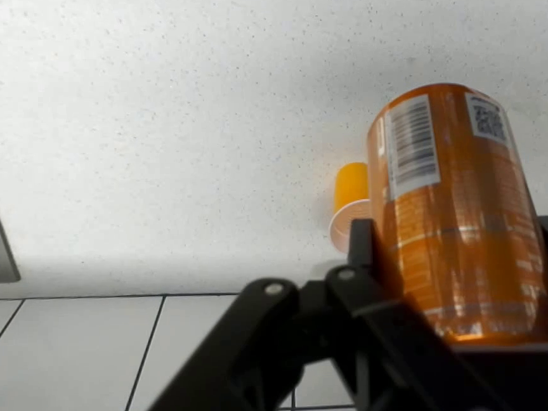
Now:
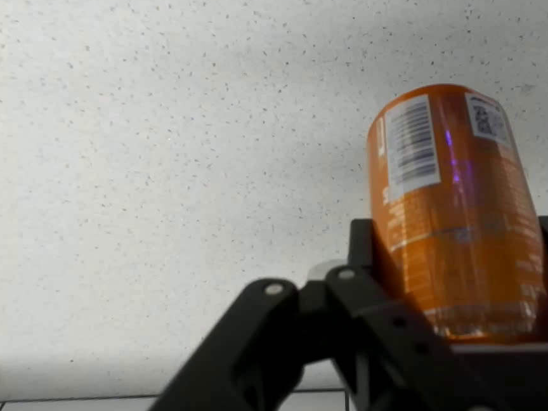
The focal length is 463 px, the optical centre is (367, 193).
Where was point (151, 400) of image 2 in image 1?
[142, 298]
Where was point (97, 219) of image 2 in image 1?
[114, 144]
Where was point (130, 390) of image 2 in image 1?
[126, 290]
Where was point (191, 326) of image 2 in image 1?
[177, 233]
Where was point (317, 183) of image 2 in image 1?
[272, 121]
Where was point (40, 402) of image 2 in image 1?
[54, 299]
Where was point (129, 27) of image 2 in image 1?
[148, 7]
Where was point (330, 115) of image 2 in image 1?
[280, 72]
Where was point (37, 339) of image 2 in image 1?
[57, 242]
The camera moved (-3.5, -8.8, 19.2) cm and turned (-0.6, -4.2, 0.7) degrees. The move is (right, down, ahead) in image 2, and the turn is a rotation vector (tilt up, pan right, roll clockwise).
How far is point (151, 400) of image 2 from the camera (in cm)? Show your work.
Match in image 1: (142, 298)
Lens distortion: small
With the camera's turn undone = (142, 298) rotated by (0.6, 4.2, -0.7) degrees = (184, 292)
Shift in y = 292 - 400 = -108 px
Pixels from centre = 292 - 193 = 99 px
Depth = (focal length * move down - pixels from centre * move ahead) / shift = (463 * (-8.8) - 99 * 19.2) / (-108) = (-4074.4 - 1900.8) / (-108) = -5975.2 / (-108) = 55.3 cm
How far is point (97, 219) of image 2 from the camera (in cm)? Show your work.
Match in image 1: (114, 144)
Lens distortion: small
With the camera's turn undone = (114, 144) rotated by (0.6, 4.2, -0.7) degrees = (156, 144)
Shift in y = 144 - 219 = -75 px
Pixels from centre = 144 - 193 = -49 px
Depth = (focal length * move down - pixels from centre * move ahead) / shift = (463 * (-8.8) - (-49) * 19.2) / (-75) = (-4074.4 - (-940.8)) / (-75) = -3133.6 / (-75) = 41.8 cm
